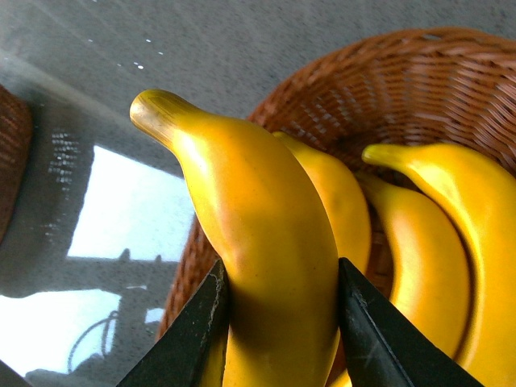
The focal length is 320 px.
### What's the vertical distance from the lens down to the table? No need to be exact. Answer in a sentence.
The camera is 25 cm above the table.

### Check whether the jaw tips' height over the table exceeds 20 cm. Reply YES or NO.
NO

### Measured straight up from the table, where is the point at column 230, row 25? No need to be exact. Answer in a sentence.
Relative to the table, the height of the point at column 230, row 25 is 0 cm.

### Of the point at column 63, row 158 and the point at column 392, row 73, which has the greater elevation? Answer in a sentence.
The one that's higher is the point at column 392, row 73.

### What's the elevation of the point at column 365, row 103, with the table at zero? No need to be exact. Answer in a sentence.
The point at column 365, row 103 is 3 cm above the table.

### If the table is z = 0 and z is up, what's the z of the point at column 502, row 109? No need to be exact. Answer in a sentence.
Relative to the table, the height of the point at column 502, row 109 is 4 cm.

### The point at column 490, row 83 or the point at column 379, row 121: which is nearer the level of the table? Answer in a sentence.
Of the point at column 490, row 83 and the point at column 379, row 121, the point at column 379, row 121 is lower.

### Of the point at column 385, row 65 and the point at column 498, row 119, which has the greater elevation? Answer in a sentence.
The one that's higher is the point at column 385, row 65.

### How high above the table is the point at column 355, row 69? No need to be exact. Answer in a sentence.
The point at column 355, row 69 is 6 cm above the table.

